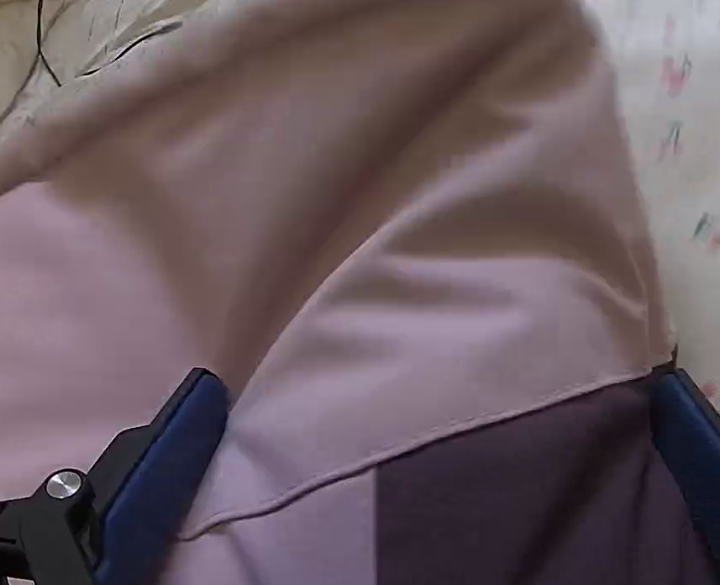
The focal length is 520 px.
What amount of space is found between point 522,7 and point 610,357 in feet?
0.312

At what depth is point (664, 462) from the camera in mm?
95

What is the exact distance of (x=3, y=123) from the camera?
55.6cm

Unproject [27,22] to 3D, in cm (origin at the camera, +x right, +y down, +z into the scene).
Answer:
(-56.7, -40.8, 63.2)

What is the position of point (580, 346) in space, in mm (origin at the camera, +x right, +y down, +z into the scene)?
(46, 12, 103)

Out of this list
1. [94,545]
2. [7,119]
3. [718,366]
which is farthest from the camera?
[7,119]

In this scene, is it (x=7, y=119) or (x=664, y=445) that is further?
(x=7, y=119)

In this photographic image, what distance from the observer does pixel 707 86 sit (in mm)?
150

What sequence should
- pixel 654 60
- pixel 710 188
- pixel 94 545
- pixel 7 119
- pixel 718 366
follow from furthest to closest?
pixel 7 119
pixel 654 60
pixel 710 188
pixel 718 366
pixel 94 545

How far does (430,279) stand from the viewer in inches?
4.35

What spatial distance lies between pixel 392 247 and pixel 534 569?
0.246 ft

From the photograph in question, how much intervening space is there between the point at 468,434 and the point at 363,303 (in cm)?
3.6

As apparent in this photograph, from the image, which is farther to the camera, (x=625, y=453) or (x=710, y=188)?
(x=710, y=188)

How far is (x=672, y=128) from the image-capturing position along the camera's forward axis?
152 mm

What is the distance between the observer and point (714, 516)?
0.235 feet

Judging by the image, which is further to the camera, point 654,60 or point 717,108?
point 654,60

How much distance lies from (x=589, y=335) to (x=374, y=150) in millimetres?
70

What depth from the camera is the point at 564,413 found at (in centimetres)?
9.8

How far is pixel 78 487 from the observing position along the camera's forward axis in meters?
0.073

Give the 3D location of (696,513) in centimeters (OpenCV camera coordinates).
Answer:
(6.3, 4.6, 7.9)

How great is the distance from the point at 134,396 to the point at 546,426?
10.8cm

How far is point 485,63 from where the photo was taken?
125 mm

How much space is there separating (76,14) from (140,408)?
77.2 centimetres
